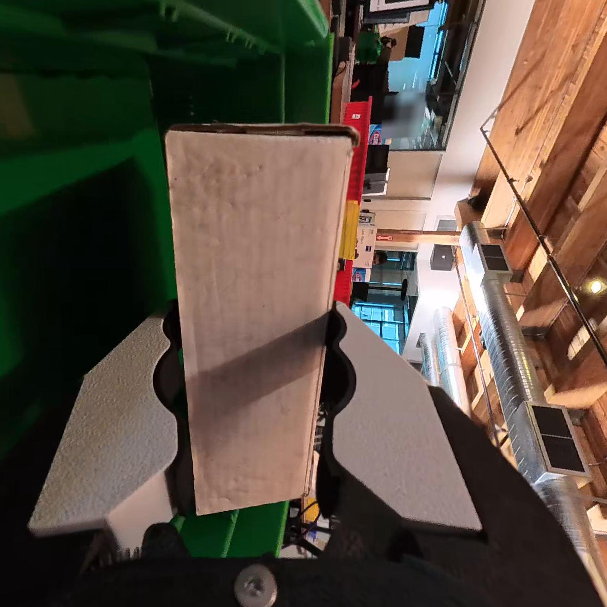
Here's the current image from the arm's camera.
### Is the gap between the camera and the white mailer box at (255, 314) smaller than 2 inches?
no

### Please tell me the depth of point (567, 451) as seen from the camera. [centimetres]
325.2

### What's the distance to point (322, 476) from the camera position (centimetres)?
7.4

